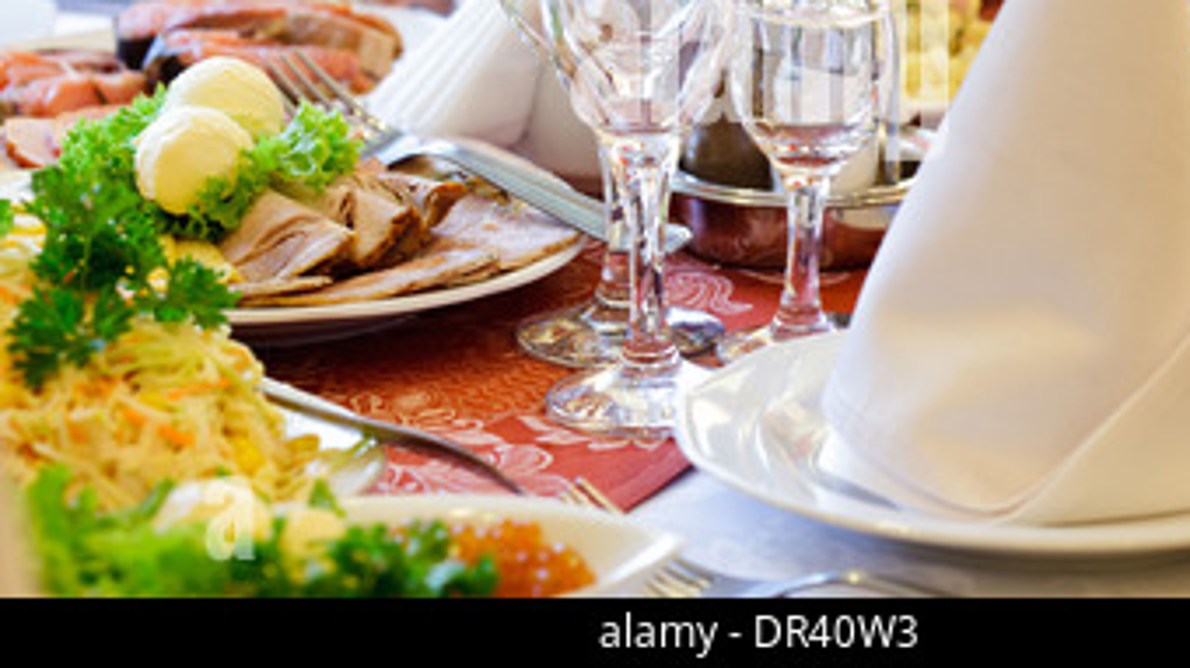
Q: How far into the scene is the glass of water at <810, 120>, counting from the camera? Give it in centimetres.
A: 103.5 centimetres
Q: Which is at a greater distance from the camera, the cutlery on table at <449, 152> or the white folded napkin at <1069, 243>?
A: the cutlery on table
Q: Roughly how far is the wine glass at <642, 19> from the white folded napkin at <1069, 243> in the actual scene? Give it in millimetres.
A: 167 millimetres
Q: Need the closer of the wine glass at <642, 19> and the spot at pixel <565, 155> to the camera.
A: the wine glass at <642, 19>
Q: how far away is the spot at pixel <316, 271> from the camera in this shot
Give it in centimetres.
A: 107.3 centimetres
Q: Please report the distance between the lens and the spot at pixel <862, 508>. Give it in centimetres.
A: 90.7 centimetres
